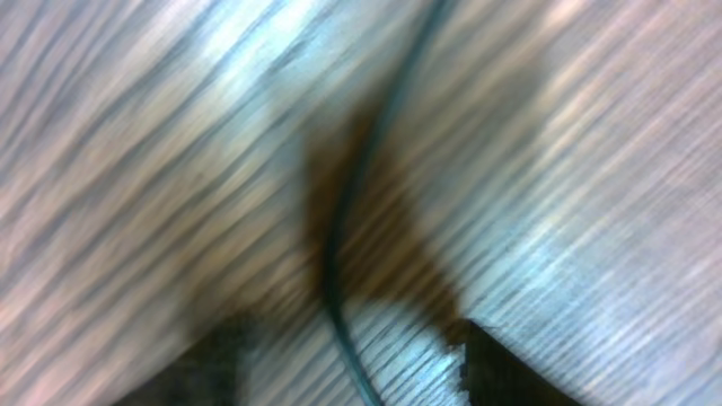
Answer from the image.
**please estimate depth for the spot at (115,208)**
9.0 centimeters

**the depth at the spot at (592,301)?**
10.0 centimeters

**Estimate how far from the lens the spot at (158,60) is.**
8.2 centimeters

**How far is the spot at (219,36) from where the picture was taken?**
8.1 centimeters

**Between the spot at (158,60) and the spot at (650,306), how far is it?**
14.2 centimeters

